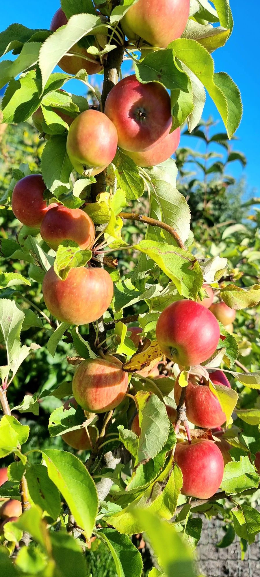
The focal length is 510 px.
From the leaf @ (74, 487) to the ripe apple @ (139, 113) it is 34.0 cm.
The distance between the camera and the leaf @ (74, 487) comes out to 41.3 cm.
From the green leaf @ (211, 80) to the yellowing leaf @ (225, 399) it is 31.1 cm.
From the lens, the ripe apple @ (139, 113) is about 49.0 cm away.
